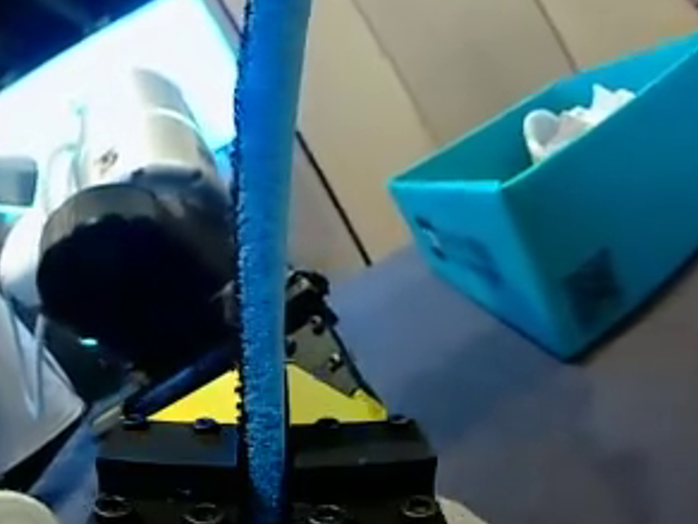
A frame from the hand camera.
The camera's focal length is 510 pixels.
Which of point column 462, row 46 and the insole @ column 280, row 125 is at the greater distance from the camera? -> point column 462, row 46
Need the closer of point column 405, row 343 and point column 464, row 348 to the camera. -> point column 464, row 348
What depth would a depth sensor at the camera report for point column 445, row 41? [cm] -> 216.2
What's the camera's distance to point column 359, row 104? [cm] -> 204.4
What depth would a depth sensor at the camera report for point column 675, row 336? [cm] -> 28.7
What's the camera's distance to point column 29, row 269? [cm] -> 32.1
